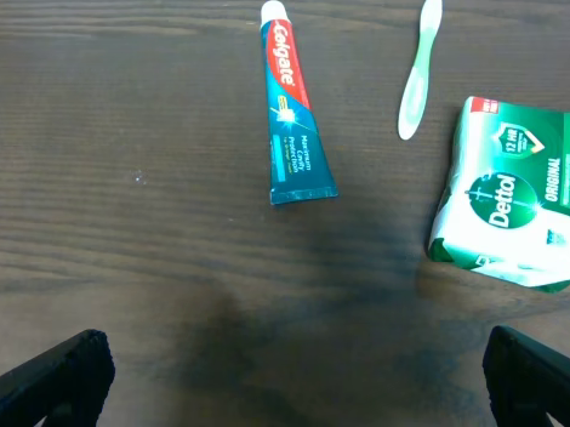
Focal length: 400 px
If the toothpaste tube at (302, 180) is towed to the right on screen, is it being pulled toward the toothbrush at (415, 92)?
(1) no
(2) yes
2
If this photo were rotated 90 degrees clockwise, would the toothbrush at (415, 92) end up above or below the toothpaste tube at (302, 180)?
(1) below
(2) above
1
Suppose the picture is drawn on a screen starting at its top row. Which shows up first, the toothpaste tube at (302, 180) or the toothbrush at (415, 92)?
(1) the toothpaste tube
(2) the toothbrush
2
